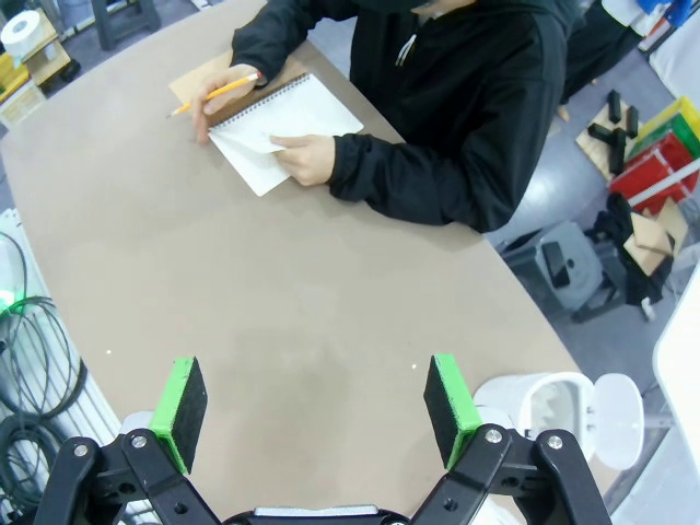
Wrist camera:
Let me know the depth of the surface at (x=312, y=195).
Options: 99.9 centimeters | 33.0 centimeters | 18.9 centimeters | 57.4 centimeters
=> 57.4 centimeters
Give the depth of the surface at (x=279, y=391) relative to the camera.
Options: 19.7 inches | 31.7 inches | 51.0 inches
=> 19.7 inches
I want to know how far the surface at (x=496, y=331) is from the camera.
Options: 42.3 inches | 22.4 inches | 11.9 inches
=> 22.4 inches
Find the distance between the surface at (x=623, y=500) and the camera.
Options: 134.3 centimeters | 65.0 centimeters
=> 134.3 centimeters
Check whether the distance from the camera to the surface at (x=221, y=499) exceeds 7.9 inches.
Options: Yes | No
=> Yes
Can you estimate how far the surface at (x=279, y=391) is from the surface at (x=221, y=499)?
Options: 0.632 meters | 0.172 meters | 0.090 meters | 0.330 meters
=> 0.172 meters
